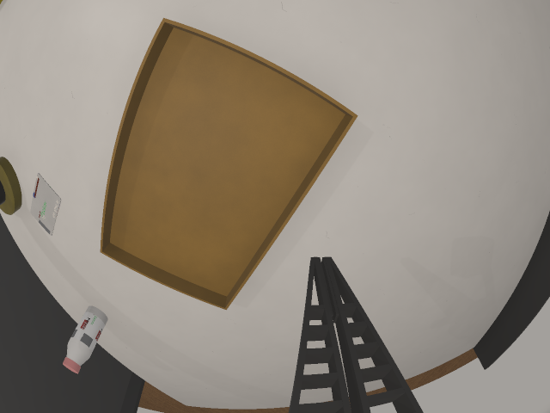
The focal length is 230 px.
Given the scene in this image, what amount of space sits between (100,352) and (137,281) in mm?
769

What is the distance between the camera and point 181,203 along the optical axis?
207 mm

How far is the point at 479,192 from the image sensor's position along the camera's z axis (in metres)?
0.215

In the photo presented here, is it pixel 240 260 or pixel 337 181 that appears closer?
pixel 337 181

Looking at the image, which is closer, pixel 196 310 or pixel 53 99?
pixel 53 99

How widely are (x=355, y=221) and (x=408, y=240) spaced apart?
0.082 metres

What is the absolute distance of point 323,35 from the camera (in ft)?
0.480

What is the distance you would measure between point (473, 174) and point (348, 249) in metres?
0.180

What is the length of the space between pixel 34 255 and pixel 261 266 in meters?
0.412

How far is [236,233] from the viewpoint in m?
0.224

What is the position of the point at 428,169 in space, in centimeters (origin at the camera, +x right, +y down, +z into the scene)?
(15.7, -3.8, 20.1)

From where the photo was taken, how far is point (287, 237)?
23.2cm

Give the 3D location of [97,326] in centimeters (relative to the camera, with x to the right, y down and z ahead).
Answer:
(-30.1, 20.4, 27.6)

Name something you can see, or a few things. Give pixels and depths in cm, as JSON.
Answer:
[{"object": "tray", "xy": [211, 162], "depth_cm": 19.0}, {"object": "card", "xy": [45, 204], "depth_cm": 20.2}, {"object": "bottle", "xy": [84, 338], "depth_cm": 24.1}]

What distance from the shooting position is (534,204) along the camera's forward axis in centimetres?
22.9

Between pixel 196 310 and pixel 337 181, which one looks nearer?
pixel 337 181

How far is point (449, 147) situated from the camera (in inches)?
7.46

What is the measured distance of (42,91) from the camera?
14.1 cm
